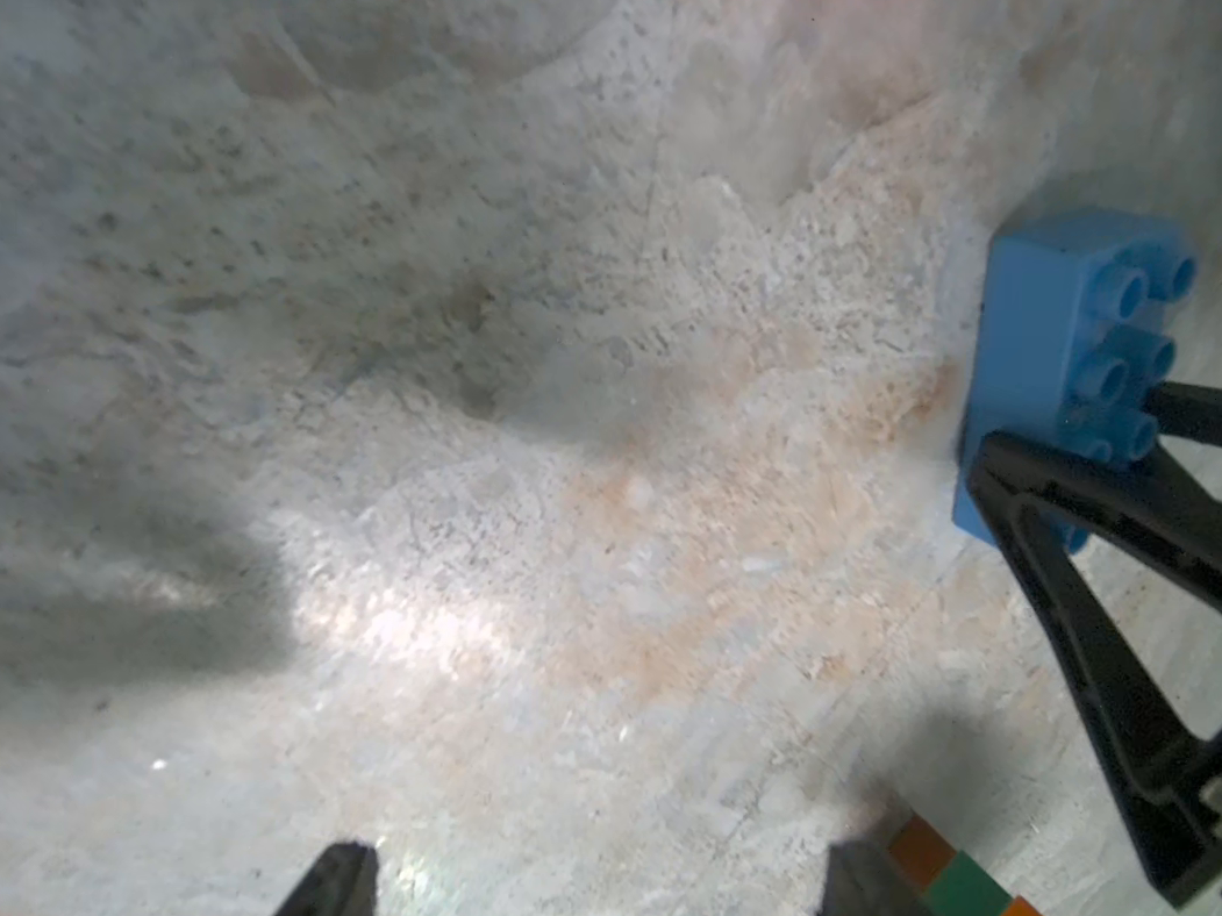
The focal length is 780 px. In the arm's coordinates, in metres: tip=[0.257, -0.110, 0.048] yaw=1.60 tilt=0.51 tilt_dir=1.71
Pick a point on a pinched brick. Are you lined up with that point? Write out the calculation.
Pinched brick: at (1056, 321)
Going straight down, the gripper lands at: (476, 663)
Error right in the image ≈ 0.111 m
Error up in the image ≈ 0.042 m
Image right, in the arm's axes = (cos(yaw), sin(yaw)) = (cos(1.60), sin(1.60)) = (-0.029, 1.000)
Image up, in the arm's axes = (-sin(yaw), cos(yaw)) = (-1.000, -0.029)
Move = error right × image right + error up × image up = 0.111 × (-0.029, 1.000) + 0.042 × (-1.000, -0.029) = (-0.045, 0.110) m
Goal = tip + move = (0.257, -0.110) + (-0.045, 0.110) = (0.212, 0.000) m
Length of the move = √((-0.045)² + 0.110²) = 0.119 m
Lined up (within 0.02 m)? 0.119 ≥ 0.02, so no
